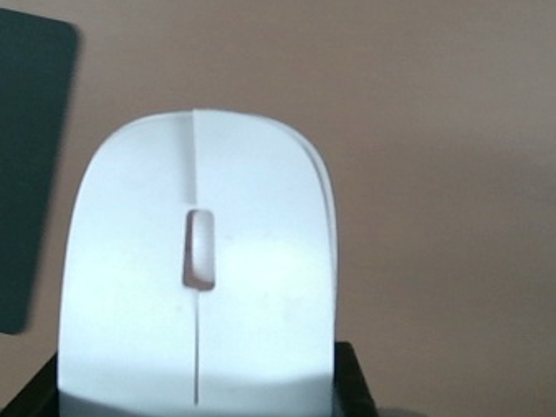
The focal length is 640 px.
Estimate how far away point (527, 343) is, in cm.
39.9
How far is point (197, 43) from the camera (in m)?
0.397
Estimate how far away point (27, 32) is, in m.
0.403
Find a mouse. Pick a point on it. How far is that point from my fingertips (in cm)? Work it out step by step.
Where the fingertips would meet: at (203, 393), depth ≈ 16.4 cm
Mouse: at (199, 277), depth ≈ 13.1 cm
Forward = object depth − fingertip depth = 13.1 − 16.4 = -3.3 cm
Right of the fingertips ≈ 0.1 cm
Down from the fingertips ≈ -3.6 cm
Distance = √(forward² + right² + down²) = √((-3.3)² + 0.1² + (-3.6)²) = 4.9 cm
